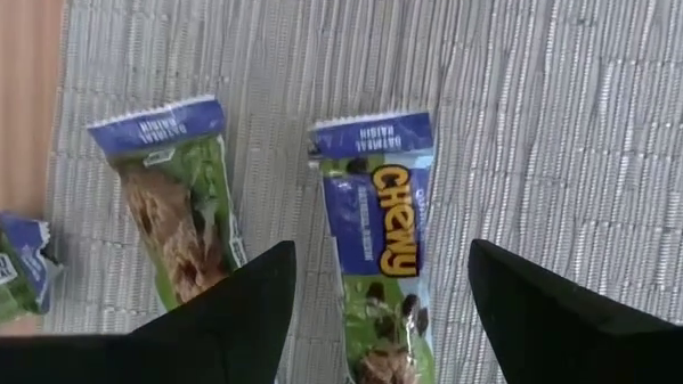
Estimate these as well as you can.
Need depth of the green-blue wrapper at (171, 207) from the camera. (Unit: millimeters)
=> roughly 120 millimeters
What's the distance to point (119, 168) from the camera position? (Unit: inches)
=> roughly 4.9 inches
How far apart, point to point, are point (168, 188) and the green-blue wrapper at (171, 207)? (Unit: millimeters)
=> roughly 7 millimeters
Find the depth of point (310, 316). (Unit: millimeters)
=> roughly 134 millimeters
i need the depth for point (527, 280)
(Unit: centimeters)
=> roughly 7.5 centimeters
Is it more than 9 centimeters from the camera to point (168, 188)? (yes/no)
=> yes
